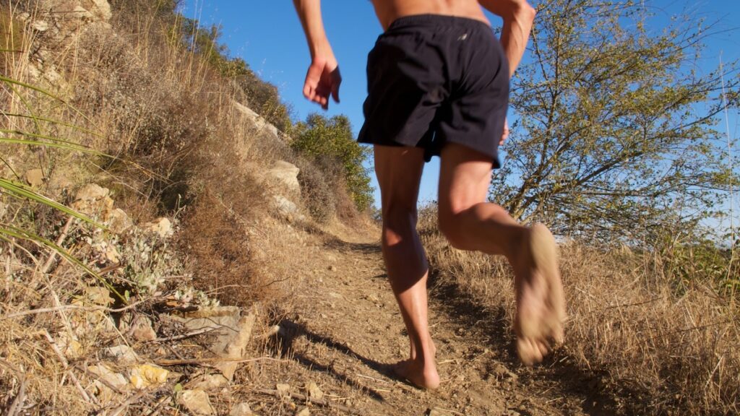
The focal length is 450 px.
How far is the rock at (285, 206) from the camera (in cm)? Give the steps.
Endpoints: (272, 197), (297, 213)
True size ≈ 36.7 cm
Apparent size = √((297 - 272)² + (213 - 197)²) = 30 px
Depth = focal length × true size / apparent size = 450 × 36.7 / 30 = 550.5 cm
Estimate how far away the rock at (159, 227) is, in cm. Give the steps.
Endpoints: (141, 226), (173, 226)
True size ≈ 16.4 cm
Apparent size = 173 - 141 = 32 px
Depth = focal length × true size / apparent size = 450 × 16.4 / 32 = 230.6 cm
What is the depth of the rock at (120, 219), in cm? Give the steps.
Endpoints: (106, 221), (132, 221)
True size ≈ 12.2 cm
Apparent size = 132 - 106 = 26 px
Depth = focal length × true size / apparent size = 450 × 12.2 / 26 = 211.2 cm
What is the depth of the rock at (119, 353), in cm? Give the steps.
Endpoints: (108, 347), (137, 361)
True size ≈ 9.8 cm
Apparent size = √((137 - 108)² + (361 - 347)²) = 32 px
Depth = focal length × true size / apparent size = 450 × 9.8 / 32 = 137.8 cm
